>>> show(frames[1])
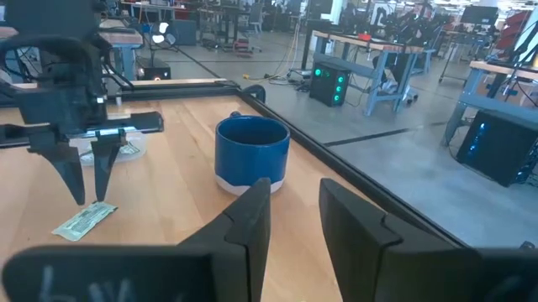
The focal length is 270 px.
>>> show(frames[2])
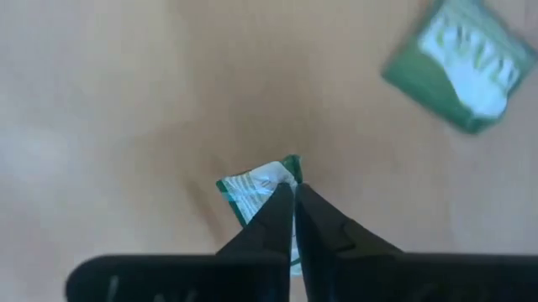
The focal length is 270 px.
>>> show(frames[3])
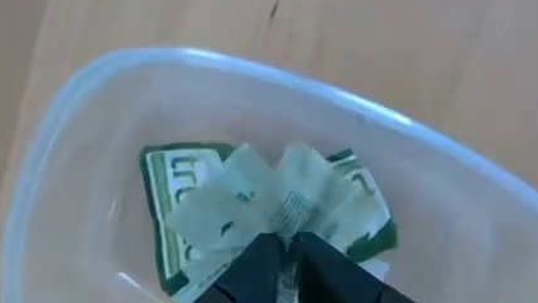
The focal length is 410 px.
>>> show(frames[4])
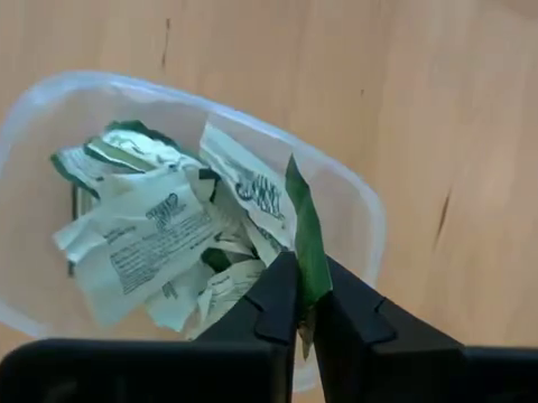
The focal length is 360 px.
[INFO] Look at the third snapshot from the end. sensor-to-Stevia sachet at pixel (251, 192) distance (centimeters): 11.2
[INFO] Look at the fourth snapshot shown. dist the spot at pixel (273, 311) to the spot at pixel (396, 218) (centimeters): 15.2
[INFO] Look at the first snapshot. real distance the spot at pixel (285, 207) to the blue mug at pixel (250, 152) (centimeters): 8.6
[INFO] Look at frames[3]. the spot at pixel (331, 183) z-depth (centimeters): 12.8
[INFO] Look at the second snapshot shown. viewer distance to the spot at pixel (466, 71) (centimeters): 9.8
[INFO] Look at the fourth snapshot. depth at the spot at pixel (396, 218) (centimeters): 20.3
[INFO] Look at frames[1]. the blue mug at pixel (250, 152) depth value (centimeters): 33.4
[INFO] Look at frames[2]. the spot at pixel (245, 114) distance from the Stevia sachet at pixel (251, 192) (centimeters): 3.2
